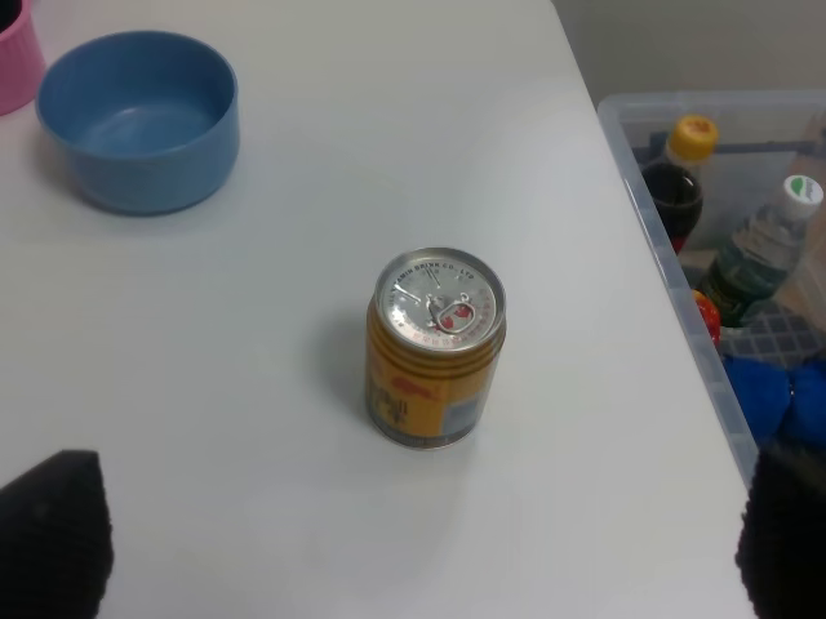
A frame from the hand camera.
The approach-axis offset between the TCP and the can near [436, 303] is twenty-two centimetres.
